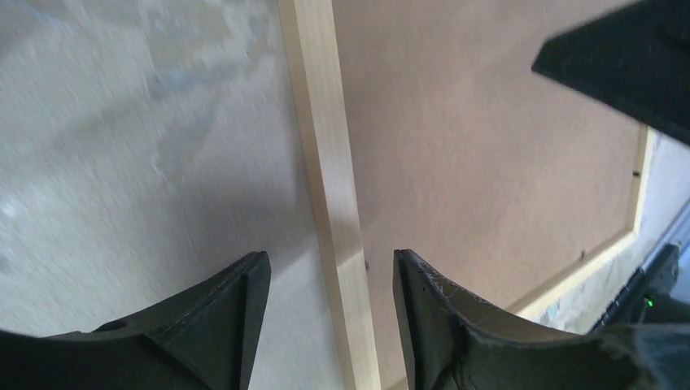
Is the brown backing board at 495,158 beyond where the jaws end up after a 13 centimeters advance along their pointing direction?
No

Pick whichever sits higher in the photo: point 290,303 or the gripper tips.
The gripper tips are higher in the photo.

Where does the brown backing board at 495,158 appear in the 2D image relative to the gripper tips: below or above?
In the 2D image, the brown backing board at 495,158 is above the gripper tips.

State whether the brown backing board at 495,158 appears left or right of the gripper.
For the brown backing board at 495,158, it's right.

